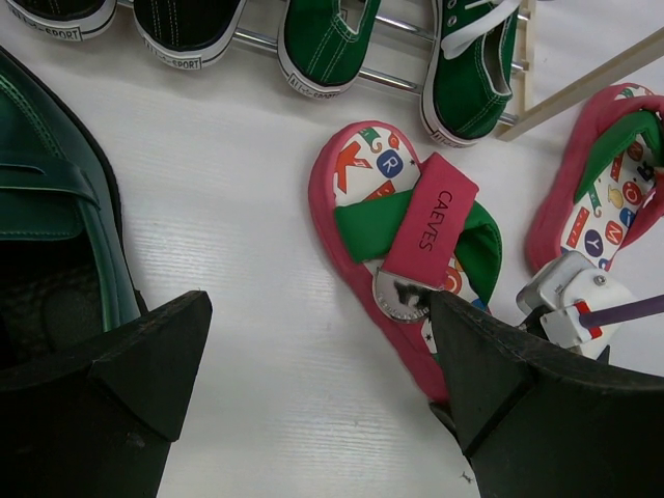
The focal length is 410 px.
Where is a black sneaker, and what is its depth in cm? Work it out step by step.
Pixel: (188, 33)
Edges: (141, 34), (232, 34)
Size in pixels = 232 - 141 = 91 px
Actual size ≈ 6.0 cm
Depth = focal length * actual size / size in pixels = 410 * 6.0 / 91 = 27.0 cm
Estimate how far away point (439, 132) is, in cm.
34.1
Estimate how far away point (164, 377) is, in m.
0.11
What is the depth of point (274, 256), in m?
0.33
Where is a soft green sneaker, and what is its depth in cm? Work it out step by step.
Pixel: (467, 93)
Edges: (429, 69), (509, 75)
Size in pixels = sqrt((509 - 429)^2 + (75 - 69)^2) = 80 px
Actual size ≈ 6.5 cm
Depth = focal length * actual size / size in pixels = 410 * 6.5 / 80 = 33.3 cm
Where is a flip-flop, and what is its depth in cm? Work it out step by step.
Pixel: (402, 238)
Edges: (354, 293), (479, 205)
Size in pixels = sqrt((479 - 354)^2 + (293 - 205)^2) = 153 px
Actual size ≈ 11.6 cm
Depth = focal length * actual size / size in pixels = 410 * 11.6 / 153 = 31.1 cm
